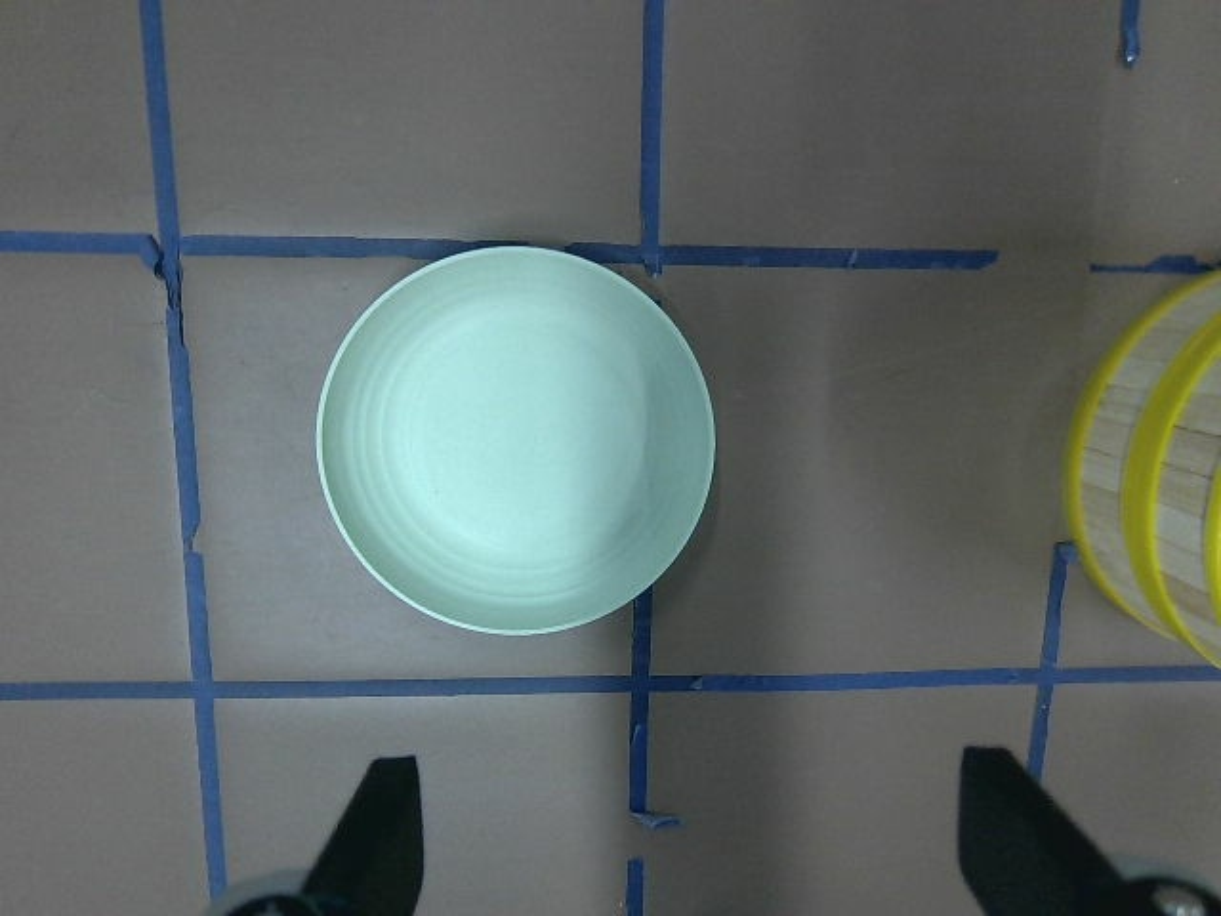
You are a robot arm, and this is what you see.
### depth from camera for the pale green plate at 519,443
472mm.

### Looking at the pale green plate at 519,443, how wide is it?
200mm.

